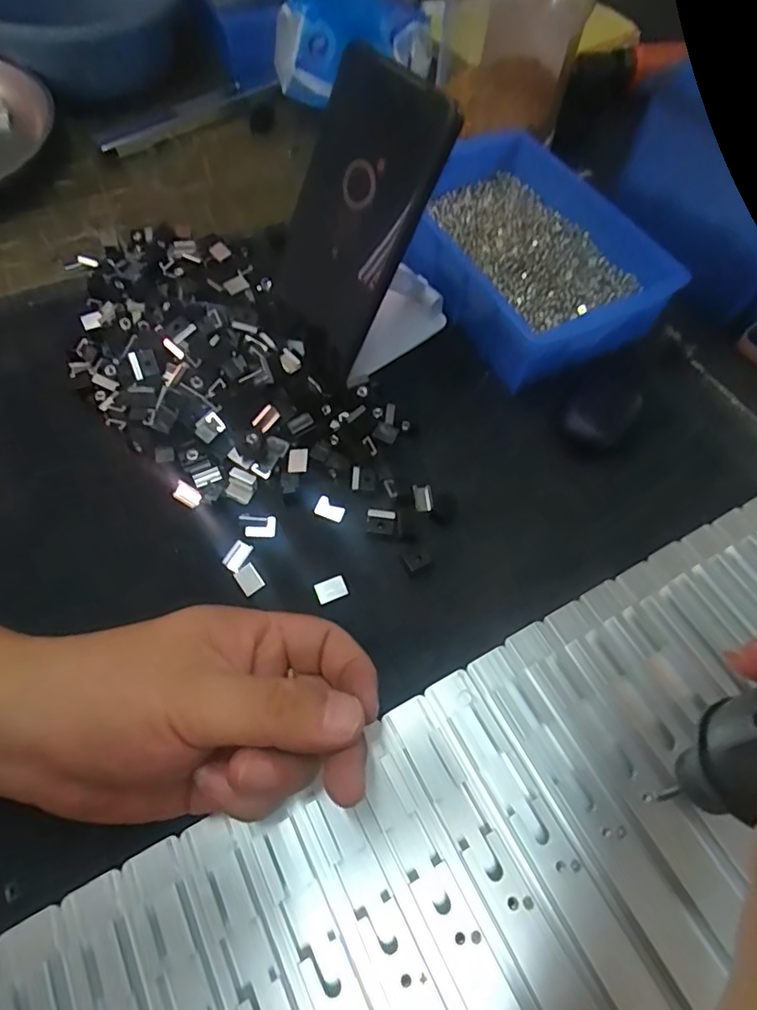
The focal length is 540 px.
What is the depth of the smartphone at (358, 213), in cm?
30.1
